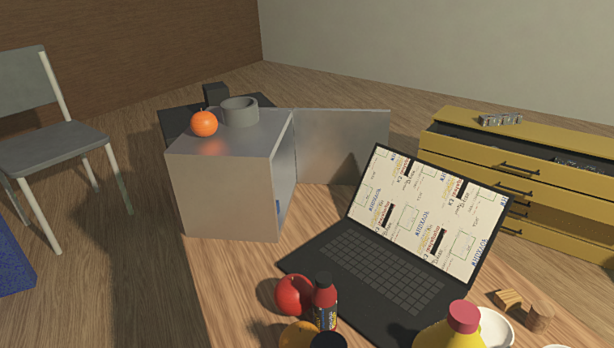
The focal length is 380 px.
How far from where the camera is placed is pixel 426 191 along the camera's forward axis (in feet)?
2.835

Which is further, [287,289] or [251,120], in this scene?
[251,120]

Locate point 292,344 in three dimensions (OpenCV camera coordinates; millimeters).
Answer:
(-23, 281, 626)

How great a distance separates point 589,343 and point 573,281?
1083mm

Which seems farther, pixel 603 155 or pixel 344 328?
pixel 603 155

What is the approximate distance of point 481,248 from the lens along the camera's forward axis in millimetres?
771

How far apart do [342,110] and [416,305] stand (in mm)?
523

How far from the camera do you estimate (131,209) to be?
207.7cm

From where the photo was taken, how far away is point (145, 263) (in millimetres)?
1765

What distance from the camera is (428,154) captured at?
1745 mm

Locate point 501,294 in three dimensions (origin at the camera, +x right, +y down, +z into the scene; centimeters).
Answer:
(38.7, 23.8, 74.9)

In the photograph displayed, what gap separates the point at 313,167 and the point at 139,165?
5.984 feet

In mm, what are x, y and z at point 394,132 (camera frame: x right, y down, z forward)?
(654, -307, 2831)

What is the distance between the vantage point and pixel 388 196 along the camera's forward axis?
0.922 metres

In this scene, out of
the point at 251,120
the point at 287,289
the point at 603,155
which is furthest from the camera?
the point at 603,155

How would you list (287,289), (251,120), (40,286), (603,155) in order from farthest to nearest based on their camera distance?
(40,286)
(603,155)
(251,120)
(287,289)

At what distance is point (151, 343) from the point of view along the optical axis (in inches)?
55.25

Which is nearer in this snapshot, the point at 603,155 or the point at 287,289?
the point at 287,289

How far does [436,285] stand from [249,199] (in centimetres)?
44.5

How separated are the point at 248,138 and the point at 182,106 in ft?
4.278

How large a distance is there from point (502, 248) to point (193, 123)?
1.522m

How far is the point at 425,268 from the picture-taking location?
828 mm

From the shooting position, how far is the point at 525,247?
1.748 m
